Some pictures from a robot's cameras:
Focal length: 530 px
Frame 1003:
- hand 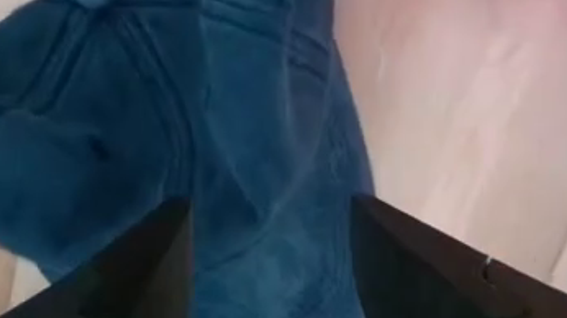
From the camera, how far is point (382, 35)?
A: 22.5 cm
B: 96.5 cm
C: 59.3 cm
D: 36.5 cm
A

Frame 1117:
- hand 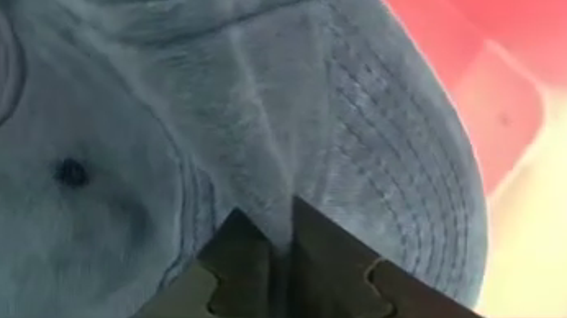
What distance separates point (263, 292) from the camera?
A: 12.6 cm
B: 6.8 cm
B

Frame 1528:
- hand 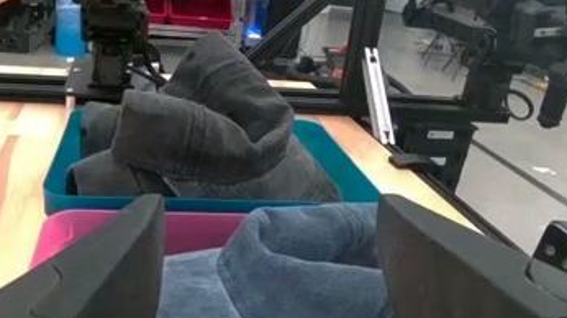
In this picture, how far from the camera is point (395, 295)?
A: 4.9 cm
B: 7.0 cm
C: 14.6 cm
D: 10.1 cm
D

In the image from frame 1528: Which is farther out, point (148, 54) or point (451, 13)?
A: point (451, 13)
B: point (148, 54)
A

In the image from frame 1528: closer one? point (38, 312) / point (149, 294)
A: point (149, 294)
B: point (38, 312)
B

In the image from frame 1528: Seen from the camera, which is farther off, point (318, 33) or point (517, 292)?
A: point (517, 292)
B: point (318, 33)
B

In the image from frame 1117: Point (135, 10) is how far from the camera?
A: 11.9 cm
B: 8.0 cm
A

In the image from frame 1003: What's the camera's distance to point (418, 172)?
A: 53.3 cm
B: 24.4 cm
B

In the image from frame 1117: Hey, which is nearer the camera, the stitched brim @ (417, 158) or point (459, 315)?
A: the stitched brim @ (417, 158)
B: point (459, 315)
B

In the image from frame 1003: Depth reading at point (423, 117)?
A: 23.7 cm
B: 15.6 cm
A

